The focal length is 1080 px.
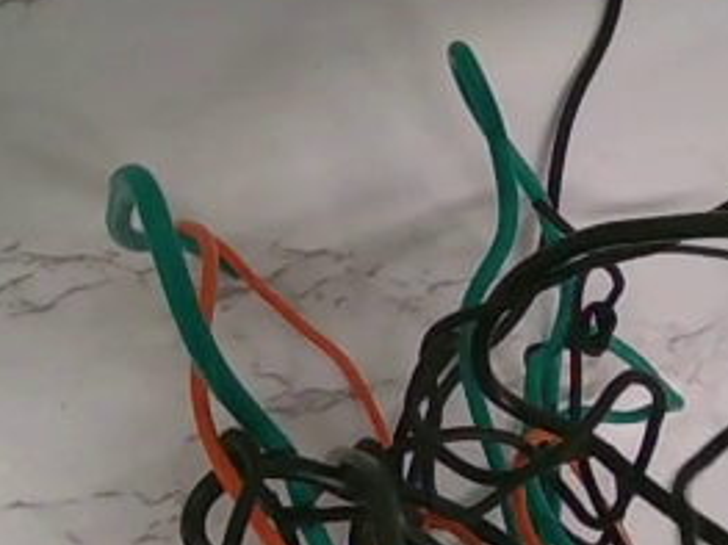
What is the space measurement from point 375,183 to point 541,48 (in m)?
0.044

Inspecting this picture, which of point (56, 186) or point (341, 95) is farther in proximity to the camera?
point (341, 95)

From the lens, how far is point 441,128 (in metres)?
0.194

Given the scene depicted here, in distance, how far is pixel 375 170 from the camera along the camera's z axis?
0.616 ft

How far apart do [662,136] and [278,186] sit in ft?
0.284

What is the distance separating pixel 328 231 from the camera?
0.184m

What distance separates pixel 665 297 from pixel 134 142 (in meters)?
0.115

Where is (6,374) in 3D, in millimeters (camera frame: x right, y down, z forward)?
(-51, 15, 160)

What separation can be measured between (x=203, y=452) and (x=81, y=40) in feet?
0.213

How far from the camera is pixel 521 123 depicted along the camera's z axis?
0.202 meters

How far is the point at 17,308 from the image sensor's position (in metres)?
0.161

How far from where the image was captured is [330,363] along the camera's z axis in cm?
18.5

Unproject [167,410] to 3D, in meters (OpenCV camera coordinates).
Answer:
(-0.030, 0.022, 0.172)

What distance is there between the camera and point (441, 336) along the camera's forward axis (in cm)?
18.8

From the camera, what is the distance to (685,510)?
220 millimetres

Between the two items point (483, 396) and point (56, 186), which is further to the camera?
point (483, 396)

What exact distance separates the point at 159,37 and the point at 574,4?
82mm

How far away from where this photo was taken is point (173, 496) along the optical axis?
173mm

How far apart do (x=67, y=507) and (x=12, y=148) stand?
2.09 inches

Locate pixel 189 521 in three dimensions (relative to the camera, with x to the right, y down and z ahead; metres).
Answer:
(-0.027, 0.039, 0.172)
